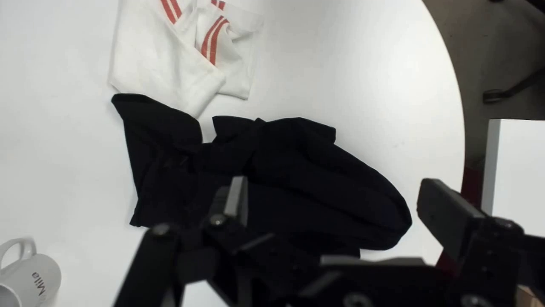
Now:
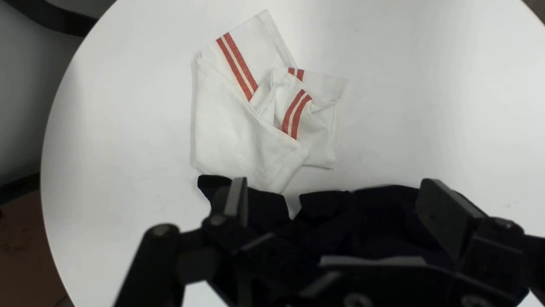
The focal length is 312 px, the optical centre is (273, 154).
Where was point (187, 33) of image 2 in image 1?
out of view
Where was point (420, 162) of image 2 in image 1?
[324, 100]
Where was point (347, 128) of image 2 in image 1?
[262, 61]
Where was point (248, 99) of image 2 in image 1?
[172, 22]
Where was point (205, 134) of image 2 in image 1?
[125, 51]
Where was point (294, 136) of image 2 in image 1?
[213, 61]
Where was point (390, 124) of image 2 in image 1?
[300, 62]
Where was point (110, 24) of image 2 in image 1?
out of view
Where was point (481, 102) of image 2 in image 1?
[374, 51]
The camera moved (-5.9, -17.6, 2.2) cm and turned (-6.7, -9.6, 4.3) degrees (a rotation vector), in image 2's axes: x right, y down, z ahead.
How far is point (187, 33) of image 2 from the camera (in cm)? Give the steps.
In image 1: out of view, so can't triangulate
Estimated depth ≈ 46.8 cm
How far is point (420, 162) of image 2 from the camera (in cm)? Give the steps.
In image 1: (324, 100)
Lens distortion: small
With the camera's turn undone = (324, 100) rotated by (6.7, 9.6, -4.3) degrees = (376, 52)
Shift in y = 52 − 162 = -110 px
Pixels from centre = 52 − 154 = -102 px
Depth = (focal length × move down − pixels from centre × move ahead) / shift = (312 × (-17.6) − (-102) × 2.2) / (-110) = (-5491.2 − (-224.4)) / (-110) = -5266.8 / (-110) = 47.9 cm
